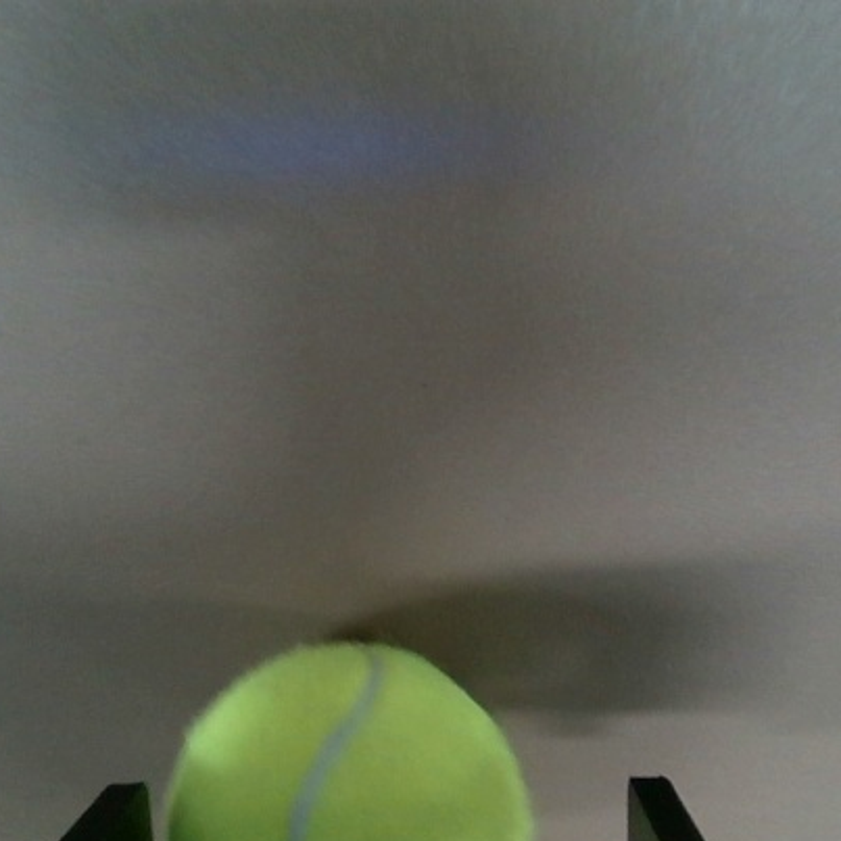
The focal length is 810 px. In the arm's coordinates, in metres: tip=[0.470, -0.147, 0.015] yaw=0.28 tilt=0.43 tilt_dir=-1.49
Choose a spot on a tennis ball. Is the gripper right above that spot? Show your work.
Tennis ball: at (349, 823)
Where the gripper would land: (404, 722)
Offset right in the image ≈ -0.002 m
Offset up in the image ≈ 0.025 m (measured in the arm's xy plane; from this camera angle, the point appears below the landing spot)
Image right, in the arm's axes = (cos(yaw), sin(yaw)) = (cos(0.28), sin(0.28)) = (0.961, 0.276)
Image up, in the arm's axes = (-sin(yaw), cos(yaw)) = (-0.276, 0.961)
Move = offset right × image right + offset up × image up = -0.002 × (0.961, 0.276) + 0.025 × (-0.276, 0.961) = (-0.009, 0.023) m
New position = tip + move = (0.470, -0.147) + (-0.009, 0.023) = (0.461, -0.124) m
Distance to move = √((-0.009)² + 0.023²) = 0.025 m
Lined up (within 0.02 m)? 0.025 ≥ 0.02, so no
